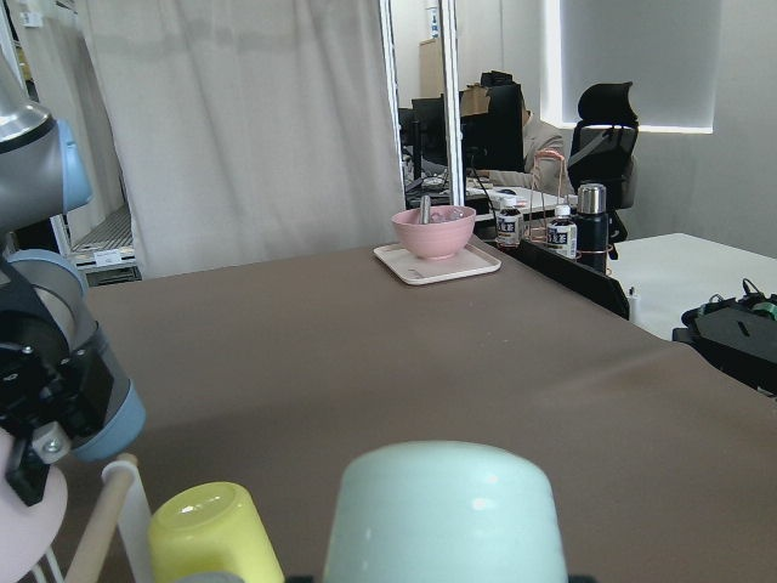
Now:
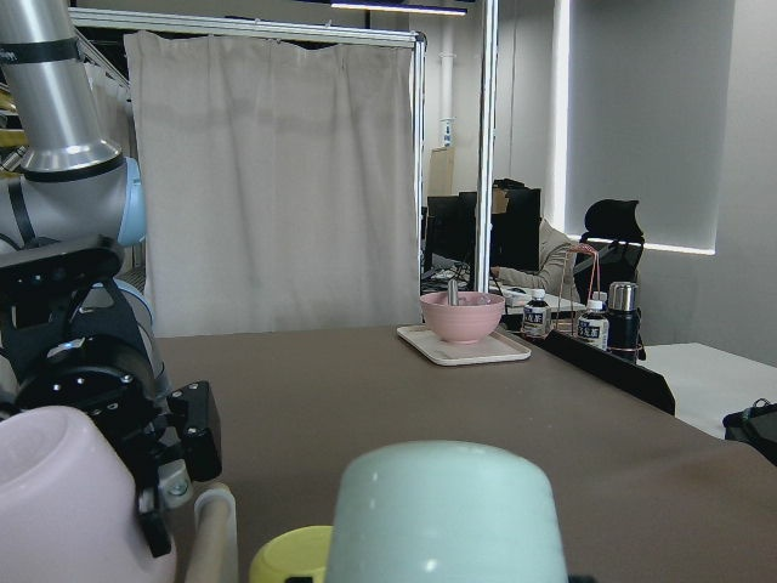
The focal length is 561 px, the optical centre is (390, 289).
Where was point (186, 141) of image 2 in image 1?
[146, 72]
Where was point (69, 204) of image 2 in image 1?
[9, 175]
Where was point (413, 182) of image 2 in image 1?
[387, 92]
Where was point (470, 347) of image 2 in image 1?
[443, 263]
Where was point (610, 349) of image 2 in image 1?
[579, 253]
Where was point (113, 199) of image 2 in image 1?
[49, 166]
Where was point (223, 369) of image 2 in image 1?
[204, 308]
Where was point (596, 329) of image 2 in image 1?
[564, 235]
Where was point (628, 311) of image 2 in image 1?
[596, 214]
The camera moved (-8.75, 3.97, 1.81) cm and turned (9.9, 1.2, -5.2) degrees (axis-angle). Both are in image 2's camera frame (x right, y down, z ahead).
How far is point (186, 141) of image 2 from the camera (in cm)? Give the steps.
Same point in image 1: (146, 72)
Lens distortion: small
With the camera's turn undone = (146, 72) rotated by (-9.9, -1.2, 5.2) degrees = (161, 156)
Disparity in x = 161 − 186 = -25 px
Pixels from centre = 161 − 390 = -229 px
Depth = (focal length × move right − pixels from centre × move ahead) / disparity = (561 × (-8.75) − (-229) × 1.81) / (-25) = (-4908.75 − (-414.49)) / (-25) = -4494.26 / (-25) = 179.8 cm
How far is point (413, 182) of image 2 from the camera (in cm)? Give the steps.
Same point in image 1: (387, 92)
Lens distortion: small
With the camera's turn undone = (387, 92) rotated by (-9.9, -1.2, 5.2) degrees = (388, 195)
Disparity in x = 388 − 413 = -25 px
Pixels from centre = 388 − 390 = -2 px
Depth = (focal length × move right − pixels from centre × move ahead) / disparity = (561 × (-8.75) − (-2) × 1.81) / (-25) = (-4908.75 − (-3.62)) / (-25) = -4905.13 / (-25) = 196.2 cm
